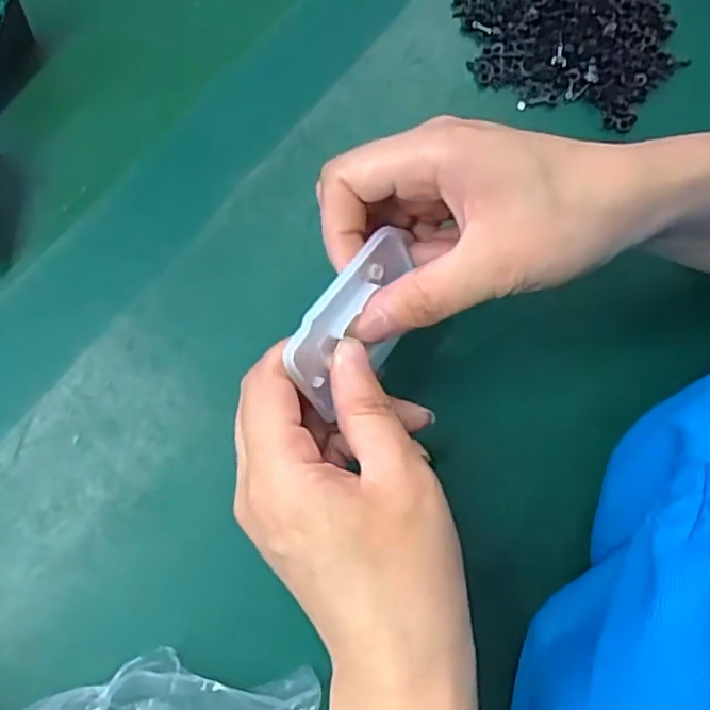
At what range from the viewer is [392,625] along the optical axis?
19.5 centimetres

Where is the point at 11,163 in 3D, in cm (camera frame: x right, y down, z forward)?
(-17.3, -9.7, 32.9)

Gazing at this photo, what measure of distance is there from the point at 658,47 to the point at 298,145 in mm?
206

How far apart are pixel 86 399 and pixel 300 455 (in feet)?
0.451

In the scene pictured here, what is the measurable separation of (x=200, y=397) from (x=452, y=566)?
0.490ft

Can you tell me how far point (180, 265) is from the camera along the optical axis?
328mm

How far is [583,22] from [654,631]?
0.310 m

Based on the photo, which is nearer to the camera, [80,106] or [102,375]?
[102,375]

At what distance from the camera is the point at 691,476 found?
21.4cm

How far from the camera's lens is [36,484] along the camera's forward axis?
0.284m

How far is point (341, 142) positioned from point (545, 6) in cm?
13.6

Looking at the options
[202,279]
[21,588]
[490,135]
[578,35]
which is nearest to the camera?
[490,135]

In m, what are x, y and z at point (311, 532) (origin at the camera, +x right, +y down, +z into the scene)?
(-0.013, 0.052, 0.197)

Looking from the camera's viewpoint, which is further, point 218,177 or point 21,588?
point 218,177

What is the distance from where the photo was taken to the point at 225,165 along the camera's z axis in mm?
347

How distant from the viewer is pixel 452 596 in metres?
0.203

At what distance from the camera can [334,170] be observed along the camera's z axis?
0.235m

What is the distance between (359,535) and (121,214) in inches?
8.58

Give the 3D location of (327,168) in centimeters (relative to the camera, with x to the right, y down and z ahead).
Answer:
(-1.0, -6.6, 23.6)

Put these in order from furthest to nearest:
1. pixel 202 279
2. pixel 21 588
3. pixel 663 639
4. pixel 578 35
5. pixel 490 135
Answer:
1. pixel 578 35
2. pixel 202 279
3. pixel 21 588
4. pixel 490 135
5. pixel 663 639

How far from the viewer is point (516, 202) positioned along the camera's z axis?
0.223m

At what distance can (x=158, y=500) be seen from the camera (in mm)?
292

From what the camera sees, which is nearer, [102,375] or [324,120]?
[102,375]
